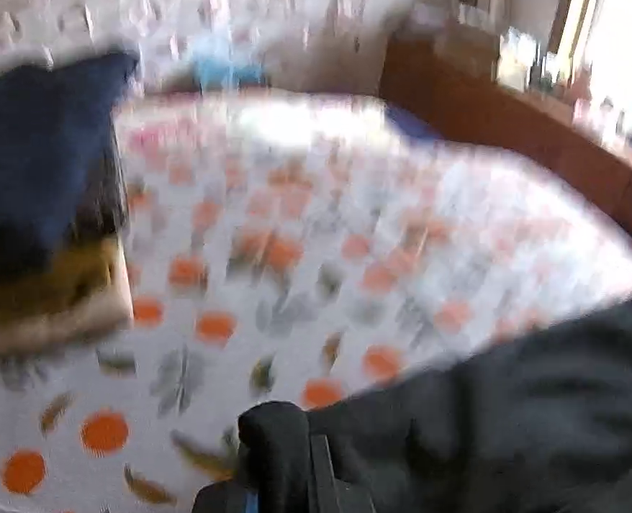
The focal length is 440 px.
Now find how far the point at (474, 364) is from the point at (199, 36). In inches, please. Format: JSON
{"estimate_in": 78.9}
Check which of the point at (30, 236) and the point at (366, 70) is farther from the camera. Format: JSON
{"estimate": "point at (366, 70)"}
What's the straight distance from the point at (366, 70) over to the point at (168, 273) (inches)? Format: JSON
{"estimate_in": 88.4}
